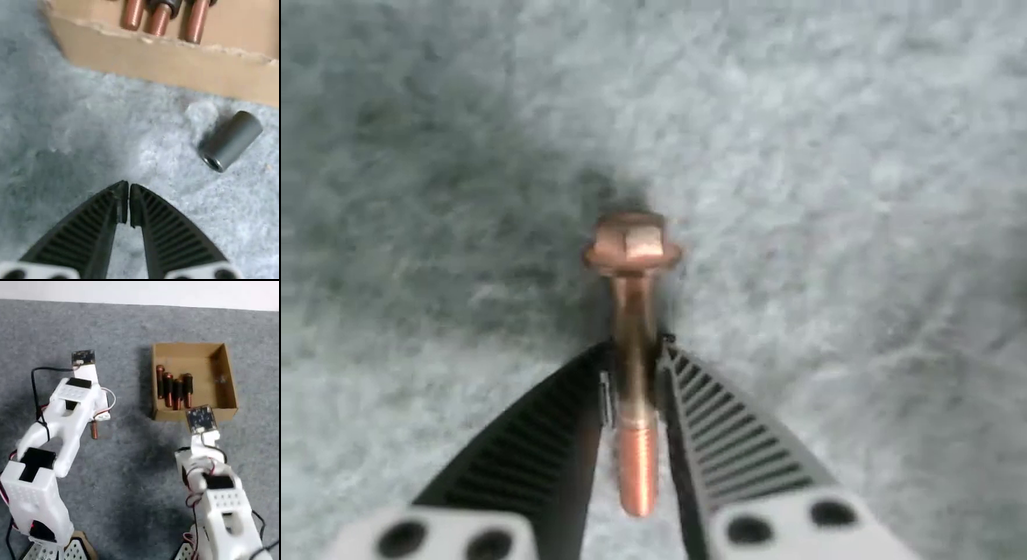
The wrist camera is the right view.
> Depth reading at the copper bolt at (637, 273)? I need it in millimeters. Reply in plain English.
Seen from the camera, the copper bolt at (637, 273) lies at a depth of 106 mm.
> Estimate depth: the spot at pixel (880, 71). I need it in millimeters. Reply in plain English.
In this image, the depth of the spot at pixel (880, 71) is roughly 116 mm.
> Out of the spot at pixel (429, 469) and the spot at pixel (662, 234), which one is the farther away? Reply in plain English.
Between the spot at pixel (662, 234) and the spot at pixel (429, 469), the one that lies farther from the camera is the spot at pixel (429, 469).
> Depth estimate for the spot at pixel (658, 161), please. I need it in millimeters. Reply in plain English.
The estimated depth of the spot at pixel (658, 161) from the camera is 118 mm.
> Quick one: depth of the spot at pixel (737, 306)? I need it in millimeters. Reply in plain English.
The scene depth at the spot at pixel (737, 306) is 127 mm.
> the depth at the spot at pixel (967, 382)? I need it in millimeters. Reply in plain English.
The distance between the camera and the spot at pixel (967, 382) comes out to 134 mm.
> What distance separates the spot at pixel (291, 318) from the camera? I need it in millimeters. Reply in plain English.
The distance between the lens and the spot at pixel (291, 318) is 123 mm.
